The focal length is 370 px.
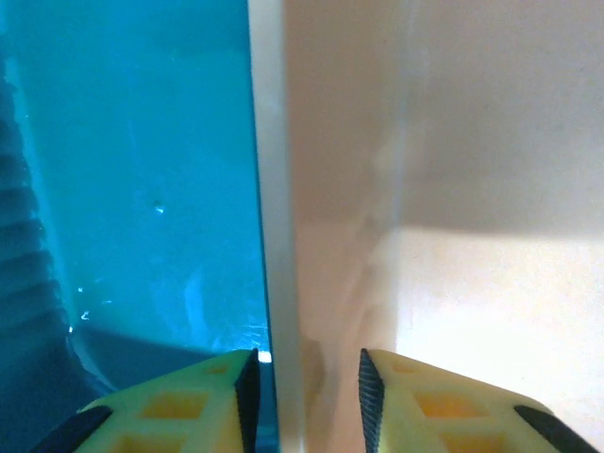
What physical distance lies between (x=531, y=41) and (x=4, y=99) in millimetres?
206

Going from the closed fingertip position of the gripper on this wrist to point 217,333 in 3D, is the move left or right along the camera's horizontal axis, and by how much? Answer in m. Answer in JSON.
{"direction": "left", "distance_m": 0.040}

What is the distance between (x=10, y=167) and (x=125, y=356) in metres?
0.107

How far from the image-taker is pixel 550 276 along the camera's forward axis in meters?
0.113

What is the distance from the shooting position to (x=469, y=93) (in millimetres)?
107

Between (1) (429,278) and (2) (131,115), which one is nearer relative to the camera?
(1) (429,278)

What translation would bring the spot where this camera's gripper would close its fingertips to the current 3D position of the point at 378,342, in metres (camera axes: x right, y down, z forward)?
(0.025, 0.005, 0.036)

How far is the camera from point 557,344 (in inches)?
4.66

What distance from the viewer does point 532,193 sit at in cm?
10.8

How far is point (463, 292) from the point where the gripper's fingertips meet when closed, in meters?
0.062

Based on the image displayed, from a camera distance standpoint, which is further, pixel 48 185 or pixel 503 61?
pixel 48 185

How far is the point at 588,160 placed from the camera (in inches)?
3.99

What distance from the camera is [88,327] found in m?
0.197

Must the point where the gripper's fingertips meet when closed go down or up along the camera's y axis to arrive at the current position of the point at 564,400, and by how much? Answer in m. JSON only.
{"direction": "down", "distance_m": 0.022}

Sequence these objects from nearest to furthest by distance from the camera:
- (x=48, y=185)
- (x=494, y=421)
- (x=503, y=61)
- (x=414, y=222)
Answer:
(x=494, y=421), (x=503, y=61), (x=414, y=222), (x=48, y=185)

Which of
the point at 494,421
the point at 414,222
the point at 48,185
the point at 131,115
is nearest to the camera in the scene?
the point at 494,421

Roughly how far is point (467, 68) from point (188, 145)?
0.327 ft

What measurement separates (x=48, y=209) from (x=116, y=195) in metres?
0.047

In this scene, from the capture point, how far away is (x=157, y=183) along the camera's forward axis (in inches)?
6.07

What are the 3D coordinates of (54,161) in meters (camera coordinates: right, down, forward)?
(-0.116, -0.032, 0.170)

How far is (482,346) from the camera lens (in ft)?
0.416

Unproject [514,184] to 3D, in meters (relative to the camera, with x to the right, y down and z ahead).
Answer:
(0.063, -0.014, 0.109)

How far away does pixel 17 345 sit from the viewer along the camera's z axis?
0.595 feet

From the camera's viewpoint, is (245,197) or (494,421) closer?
(494,421)

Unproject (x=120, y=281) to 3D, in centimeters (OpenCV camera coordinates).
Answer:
(-9.0, 2.5, 18.1)

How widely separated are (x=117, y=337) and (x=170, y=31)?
0.149m

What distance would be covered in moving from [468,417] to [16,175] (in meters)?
0.207
